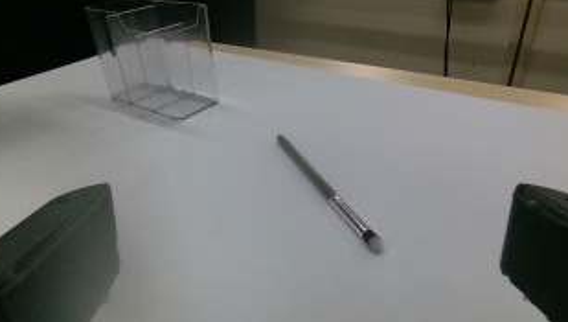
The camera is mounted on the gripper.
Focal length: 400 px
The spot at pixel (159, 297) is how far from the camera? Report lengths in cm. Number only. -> 20.7
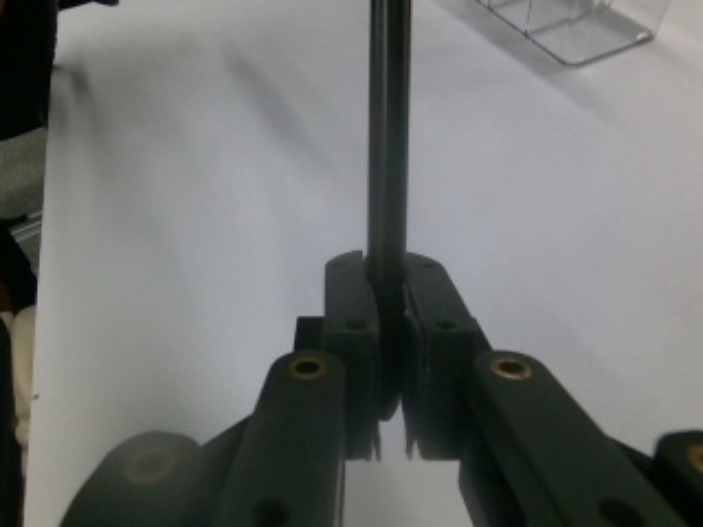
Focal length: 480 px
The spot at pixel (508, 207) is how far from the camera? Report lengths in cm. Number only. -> 21.4
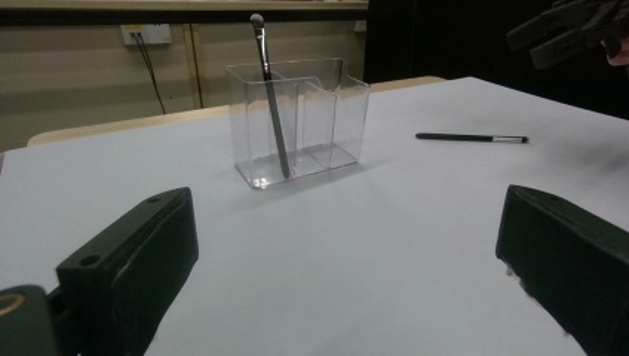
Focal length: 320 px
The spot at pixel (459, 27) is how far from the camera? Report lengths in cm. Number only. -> 126.1
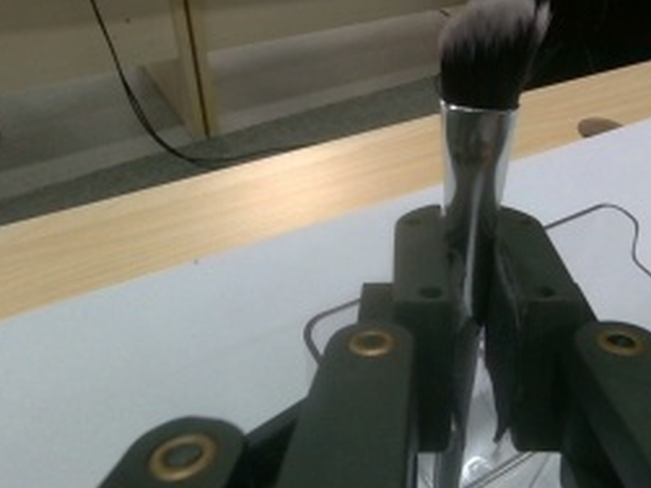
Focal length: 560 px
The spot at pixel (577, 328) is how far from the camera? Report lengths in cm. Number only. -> 7.2
